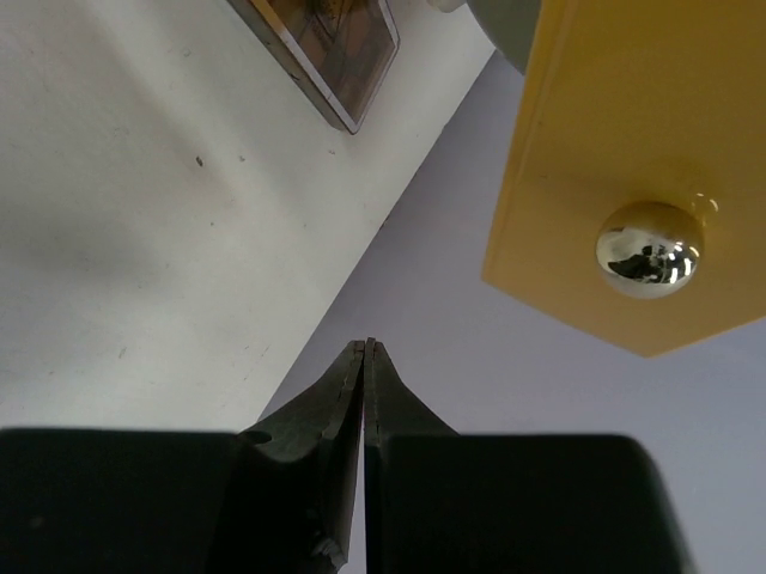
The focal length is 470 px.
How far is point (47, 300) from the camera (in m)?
0.128
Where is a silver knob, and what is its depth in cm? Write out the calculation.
Position in the image: (650, 242)
Endpoints: (649, 202), (649, 298)
Size in pixels = 298 − 202 = 96 px
True size ≈ 2.2 cm
Distance from the camera = focal length × true size ÷ size in pixels = 470 × 2.2 ÷ 96 = 10.8 cm
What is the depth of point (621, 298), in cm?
16.1
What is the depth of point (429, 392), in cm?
37.7
